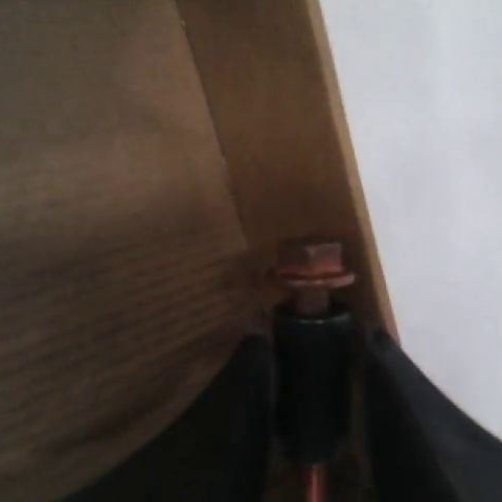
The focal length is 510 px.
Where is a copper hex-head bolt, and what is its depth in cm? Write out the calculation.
Position in the image: (309, 269)
Edges: (292, 239), (329, 292)
Size in pixels = sqrt((329 - 292)^2 + (292 - 239)^2) = 65 px
Physical size ≈ 1.4 cm
Depth = focal length * physical size / size in pixels = 510 * 1.4 / 65 = 11.0 cm
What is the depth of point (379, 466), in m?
0.103
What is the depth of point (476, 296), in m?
0.241
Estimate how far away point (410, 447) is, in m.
0.076
